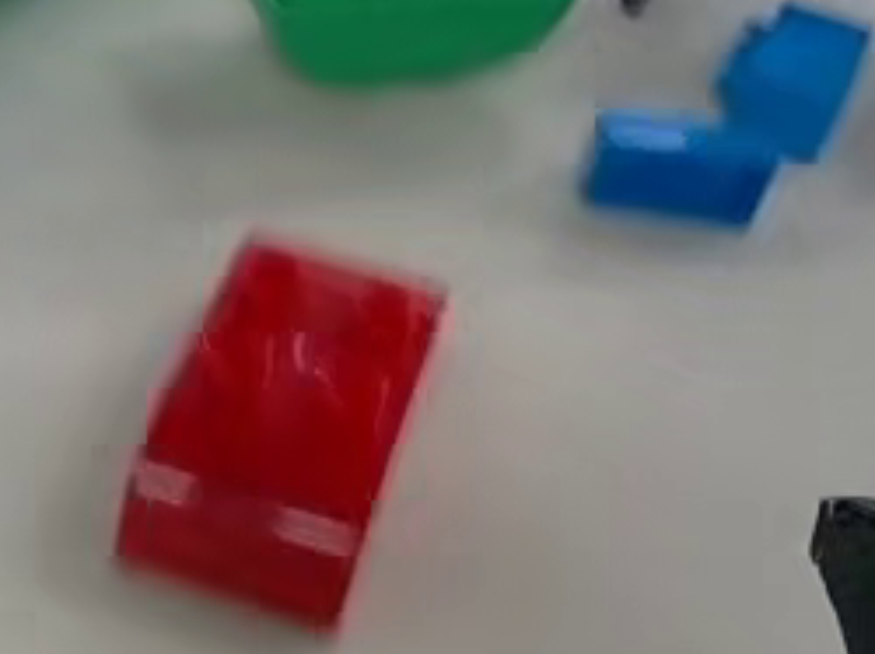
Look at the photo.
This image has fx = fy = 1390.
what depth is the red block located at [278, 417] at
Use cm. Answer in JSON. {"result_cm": 18.3}
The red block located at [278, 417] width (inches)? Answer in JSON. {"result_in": 1.2}
